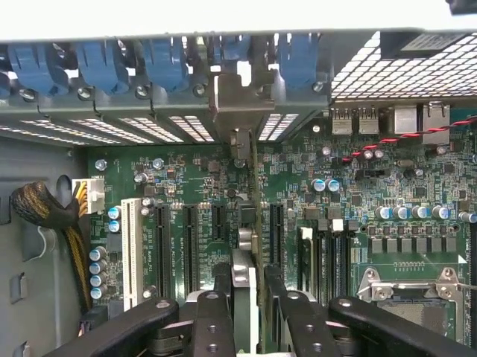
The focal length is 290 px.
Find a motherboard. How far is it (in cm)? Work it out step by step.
Pixel: (373, 228)
Opposite edges: (97, 214), (471, 235)
Size in the image = √((471 − 97)² + (235 − 214)²) = 375 px
Actual size ≈ 26.9 cm
Depth = focal length × actual size ÷ size in the image = 290 × 26.9 ÷ 375 = 20.8 cm
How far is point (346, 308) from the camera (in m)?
0.099
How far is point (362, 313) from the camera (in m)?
0.096
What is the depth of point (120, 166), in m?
0.212
